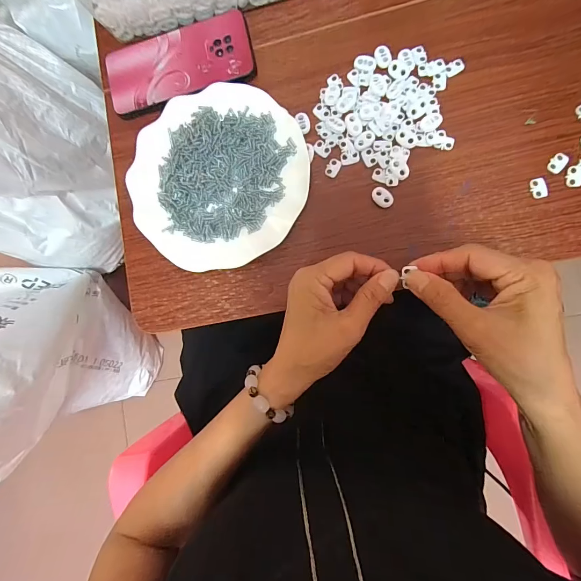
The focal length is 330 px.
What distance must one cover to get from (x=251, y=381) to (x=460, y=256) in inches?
7.29

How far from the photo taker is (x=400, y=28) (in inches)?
13.46

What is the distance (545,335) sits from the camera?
0.207 metres

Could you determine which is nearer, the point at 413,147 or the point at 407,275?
the point at 407,275

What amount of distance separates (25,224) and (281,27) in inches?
22.91

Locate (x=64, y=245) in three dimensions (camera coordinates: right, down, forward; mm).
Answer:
(-455, -90, 668)

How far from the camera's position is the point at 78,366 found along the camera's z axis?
0.691 meters

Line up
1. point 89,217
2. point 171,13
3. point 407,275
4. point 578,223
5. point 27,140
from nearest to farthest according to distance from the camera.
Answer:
point 407,275, point 578,223, point 171,13, point 27,140, point 89,217

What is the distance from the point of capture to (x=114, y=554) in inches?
10.98

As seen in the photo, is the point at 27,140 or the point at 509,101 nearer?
the point at 509,101

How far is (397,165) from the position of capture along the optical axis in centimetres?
32.7

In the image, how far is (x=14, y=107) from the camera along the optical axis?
506 millimetres

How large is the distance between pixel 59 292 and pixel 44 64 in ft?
1.277

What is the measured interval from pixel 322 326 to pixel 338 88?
0.830ft

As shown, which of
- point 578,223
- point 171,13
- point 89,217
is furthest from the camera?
point 89,217

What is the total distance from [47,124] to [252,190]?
1.447 feet

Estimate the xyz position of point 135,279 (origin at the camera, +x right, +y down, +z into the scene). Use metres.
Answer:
(-0.169, -0.012, 0.361)

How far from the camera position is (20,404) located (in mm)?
476

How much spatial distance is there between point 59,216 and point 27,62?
9.71 inches

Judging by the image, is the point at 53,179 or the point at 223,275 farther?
the point at 53,179

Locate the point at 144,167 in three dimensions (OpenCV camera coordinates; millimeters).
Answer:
(-154, -130, 350)

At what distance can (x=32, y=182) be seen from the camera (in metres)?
0.537

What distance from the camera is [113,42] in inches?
15.52
